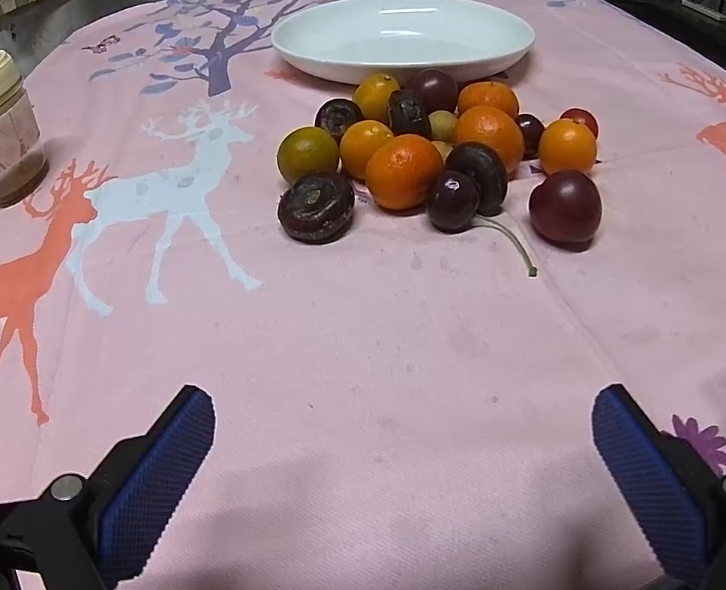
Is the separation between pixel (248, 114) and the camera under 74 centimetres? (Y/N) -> Y.
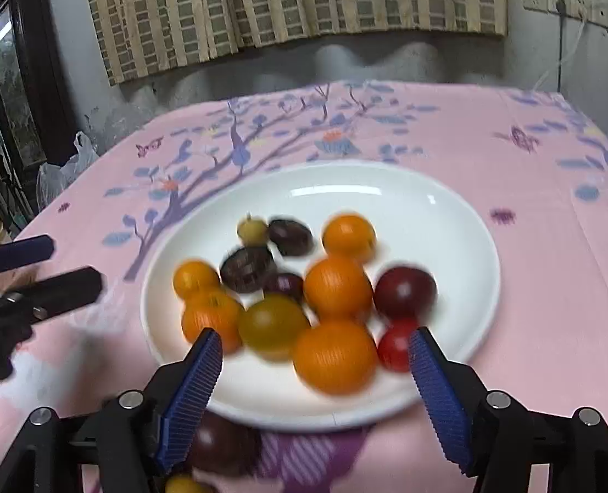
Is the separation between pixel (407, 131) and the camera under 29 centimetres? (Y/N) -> N.
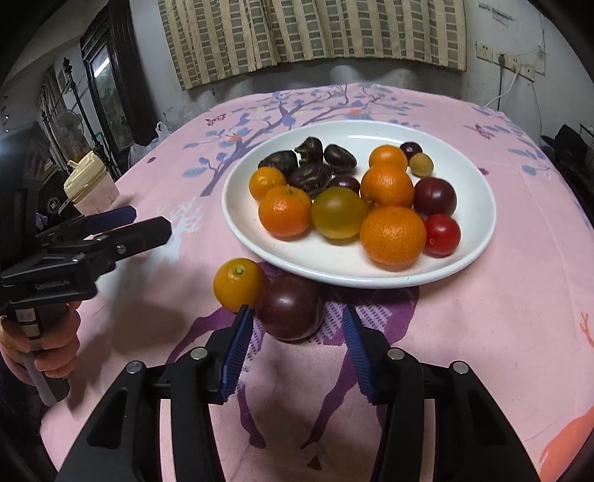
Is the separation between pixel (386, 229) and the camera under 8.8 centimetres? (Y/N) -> N.
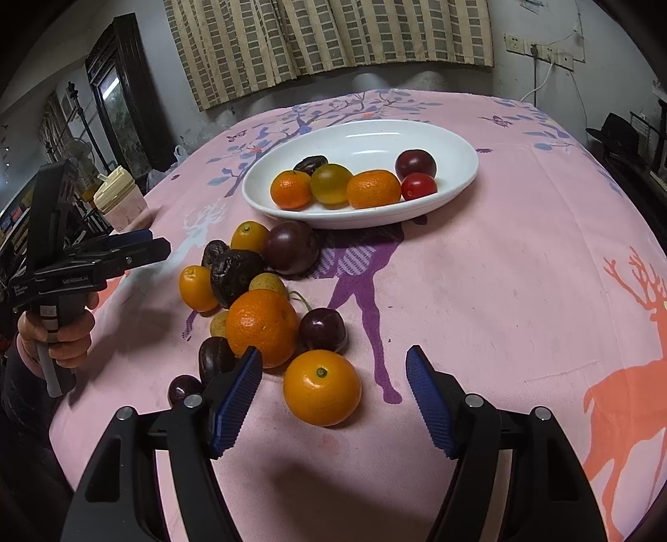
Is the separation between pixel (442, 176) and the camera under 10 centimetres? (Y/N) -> N.
